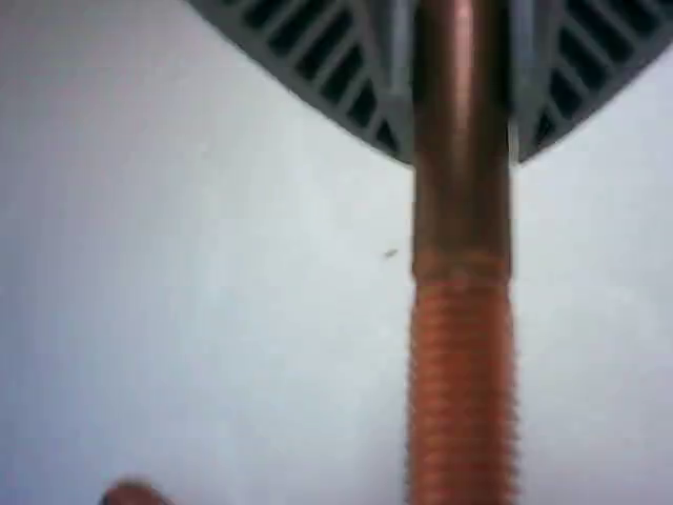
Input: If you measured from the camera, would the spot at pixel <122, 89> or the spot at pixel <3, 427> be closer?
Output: the spot at pixel <122, 89>
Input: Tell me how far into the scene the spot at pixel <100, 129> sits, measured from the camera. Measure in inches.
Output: about 6.2 inches
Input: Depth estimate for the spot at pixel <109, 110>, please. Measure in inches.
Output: about 6.2 inches
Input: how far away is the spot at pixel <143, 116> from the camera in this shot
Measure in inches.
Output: about 6.3 inches
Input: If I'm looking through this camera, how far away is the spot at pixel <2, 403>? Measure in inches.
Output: about 7.2 inches
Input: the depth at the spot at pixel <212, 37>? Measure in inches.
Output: about 6.2 inches
